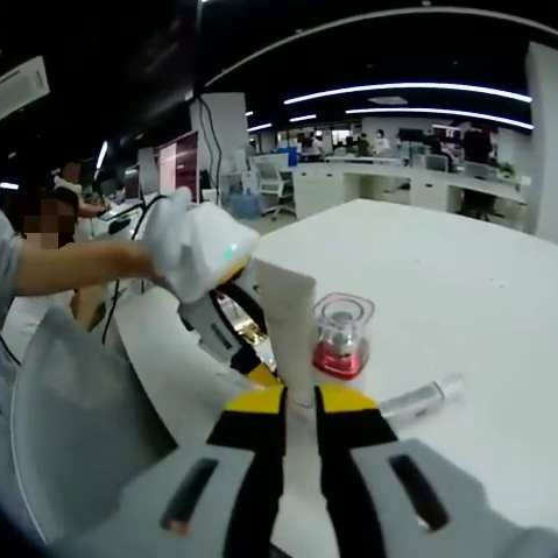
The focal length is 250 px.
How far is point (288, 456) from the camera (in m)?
0.207
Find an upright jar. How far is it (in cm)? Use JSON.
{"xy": [341, 337], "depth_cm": 16.0}
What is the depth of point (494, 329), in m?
0.320
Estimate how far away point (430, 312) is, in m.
0.387
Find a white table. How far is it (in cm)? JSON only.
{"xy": [493, 302], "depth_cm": 38.1}
